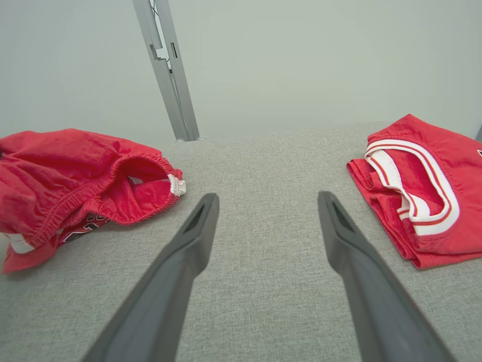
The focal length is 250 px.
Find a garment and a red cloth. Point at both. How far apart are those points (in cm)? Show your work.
Garment: pixel (461, 204), depth ≈ 24.3 cm
Red cloth: pixel (75, 179), depth ≈ 25.1 cm
Difference in the image plane ≈ 39.3 cm
Depth difference = 25.1 - 24.3 = 0.8 cm
Straight-line distance = √(difference in the image plane² + depth difference²) = √(39.3² + 0.8²) = 39.3 cm
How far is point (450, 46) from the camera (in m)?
0.65
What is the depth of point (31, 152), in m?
0.22
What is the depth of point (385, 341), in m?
0.06
